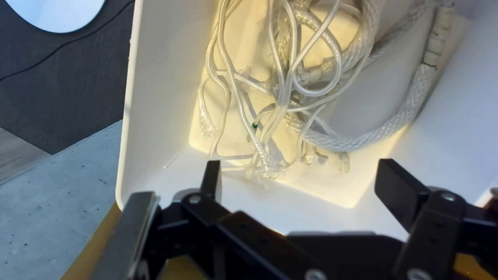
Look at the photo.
<question>Distance to the spot at [35, 44] exceeds distance to the spot at [259, 22] by how much (m)?</question>
<answer>0.999 metres.</answer>
<question>how far away is the spot at [383, 63] from the camera in this shot
Give it in m.</question>
<answer>0.325 metres.</answer>
<question>Can you measure the spot at [35, 44] to the spot at [92, 28] (m)?</question>
<answer>0.337 metres.</answer>
<question>what is distance of the spot at [15, 59] to the camera
Give it in m.</question>
<answer>1.395 metres.</answer>
